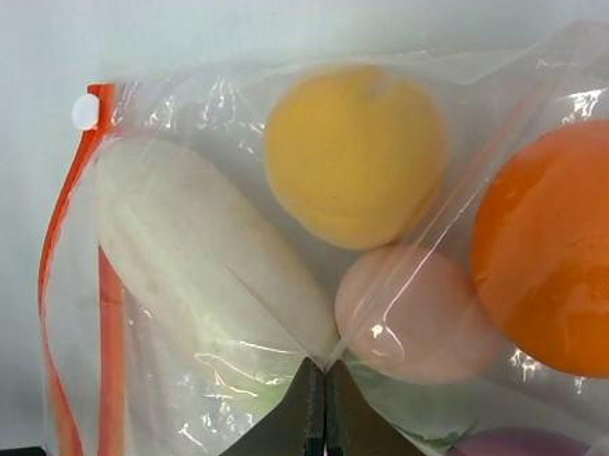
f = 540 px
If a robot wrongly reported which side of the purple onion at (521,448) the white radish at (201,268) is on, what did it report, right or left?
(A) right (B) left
(A)
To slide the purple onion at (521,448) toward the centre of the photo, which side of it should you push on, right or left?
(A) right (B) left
(A)
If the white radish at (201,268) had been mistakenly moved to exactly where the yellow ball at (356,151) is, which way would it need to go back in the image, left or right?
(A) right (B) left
(B)
